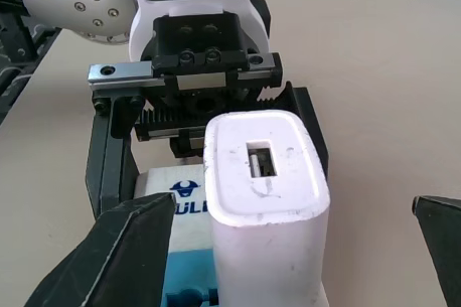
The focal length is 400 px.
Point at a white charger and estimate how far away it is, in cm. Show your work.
Location: (266, 187)
Edge pixels: (212, 239), (326, 226)
Span in pixels = √((326 - 212)² + (239 - 226)²) = 115 px
Physical span ≈ 2.5 cm
Distance from the camera = focal length · physical span / span in pixels = 400 · 2.5 / 115 = 8.7 cm
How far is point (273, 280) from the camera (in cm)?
9.1
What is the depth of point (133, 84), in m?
0.16
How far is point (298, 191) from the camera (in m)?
0.09
